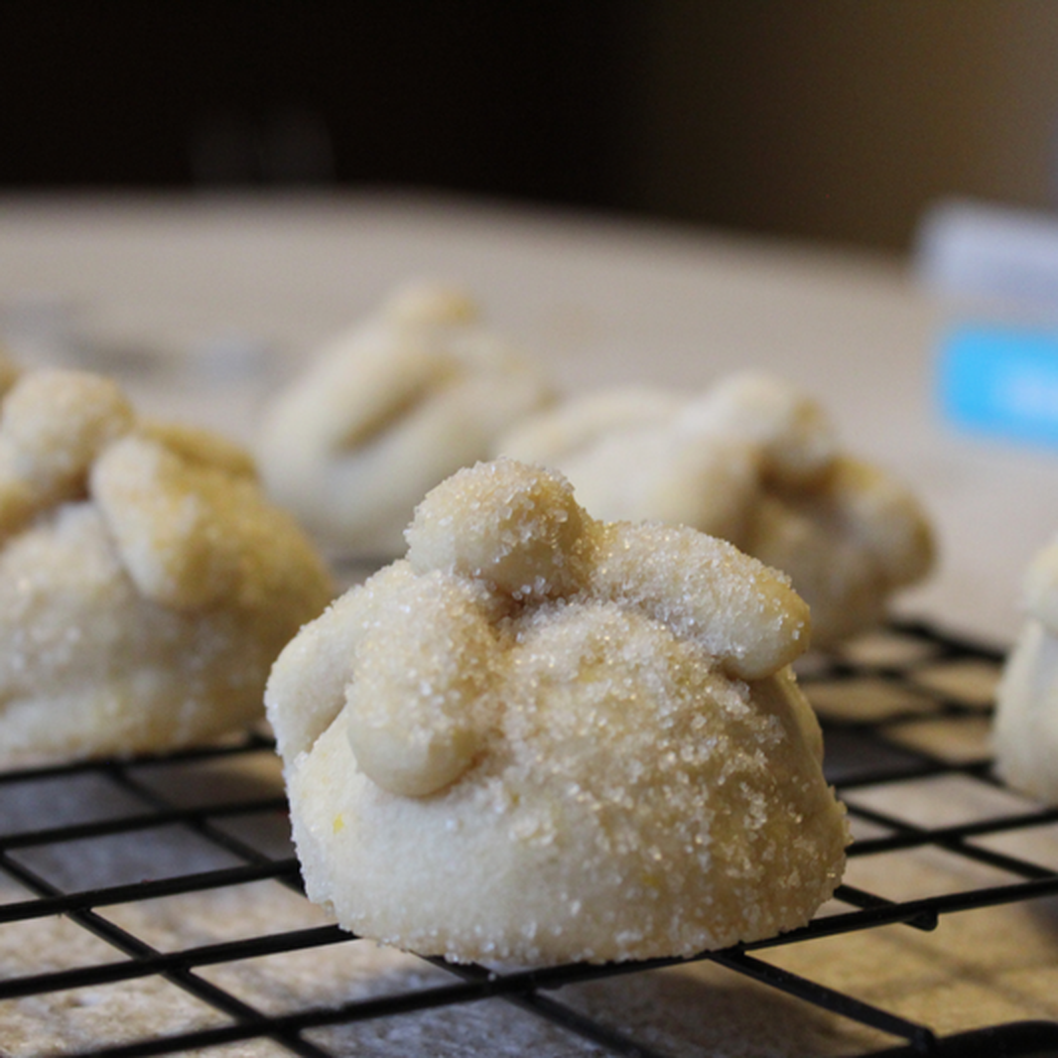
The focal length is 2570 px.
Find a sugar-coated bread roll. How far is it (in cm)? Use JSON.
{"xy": [556, 739], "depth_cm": 29.7}
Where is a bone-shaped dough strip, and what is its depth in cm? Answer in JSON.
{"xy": [703, 594], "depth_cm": 30.8}
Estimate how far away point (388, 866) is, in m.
0.298
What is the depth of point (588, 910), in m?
0.292
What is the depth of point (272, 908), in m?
0.355
